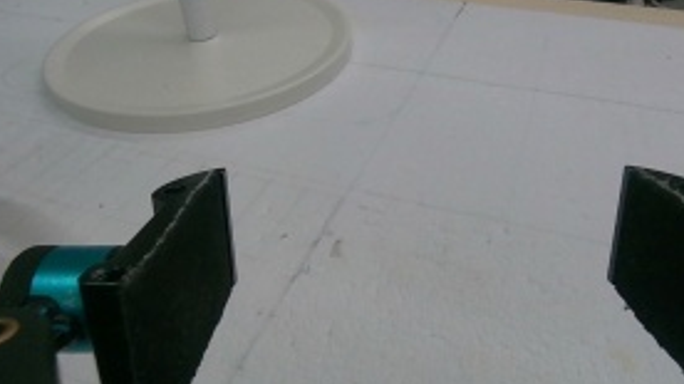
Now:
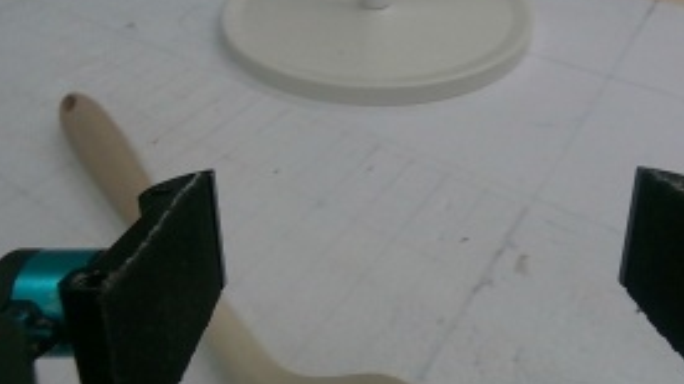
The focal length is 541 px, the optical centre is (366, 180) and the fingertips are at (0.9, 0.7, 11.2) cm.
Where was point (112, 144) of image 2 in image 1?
out of view
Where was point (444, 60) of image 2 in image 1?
[266, 78]
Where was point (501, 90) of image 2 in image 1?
[324, 98]
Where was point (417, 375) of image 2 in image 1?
[236, 365]
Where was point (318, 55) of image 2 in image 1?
[142, 91]
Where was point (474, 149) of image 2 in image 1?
[296, 154]
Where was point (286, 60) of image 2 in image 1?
[109, 100]
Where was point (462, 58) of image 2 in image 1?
[283, 74]
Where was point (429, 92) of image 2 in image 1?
[253, 109]
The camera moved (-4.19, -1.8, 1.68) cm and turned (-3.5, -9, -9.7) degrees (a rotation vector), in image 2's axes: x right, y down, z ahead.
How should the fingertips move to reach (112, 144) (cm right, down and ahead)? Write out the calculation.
Match in image 1: out of view, so can't triangulate
Depth ≈ 25.5 cm
Right of the camera = (x − centre x) × depth ÷ focal length = (112 − 366) × 25.5 ÷ 541 = -12.0 cm
Down from the camera = (y − centre y) × depth ÷ focal length = (144 − 180) × 25.5 ÷ 541 = -1.7 cm
From the fingertips = (right, down, depth) − fingertips = (-12.0, -1.7, 25.5) − (0.9, 0.7, 11.2) = (-12.9, -2.4, 14.3) cm
Between the fingers? no
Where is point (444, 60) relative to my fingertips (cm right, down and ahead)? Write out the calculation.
Match in image 1: (266, 78)
Lens distortion: small
With the camera's turn undone = (266, 78) rotated by (3.5, 9, 9.7) degrees = (372, 37)
Shift in x = 372 − 444 = -72 px
Pixels from centre = 372 − 366 = 6 px
Depth = (focal length × move right − pixels from centre × move ahead) ÷ shift = (541 × (-4.19) − 6 × 1.68) ÷ (-72) = (-2266.79 − 10.08) ÷ (-72) = -2276.87 ÷ (-72) = 31.6 cm
Right of the camera = (x − centre x) × depth ÷ focal length = (444 − 366) × 31.6 ÷ 541 = 4.6 cm
Down from the camera = (y − centre y) × depth ÷ focal length = (60 − 180) × 31.6 ÷ 541 = -7.0 cm
From the fingertips = (right, down, depth) − fingertips = (4.6, -7.0, 31.6) − (0.9, 0.7, 11.2) = (3.7, -7.7, 20.4) cm
Between the fingers? no
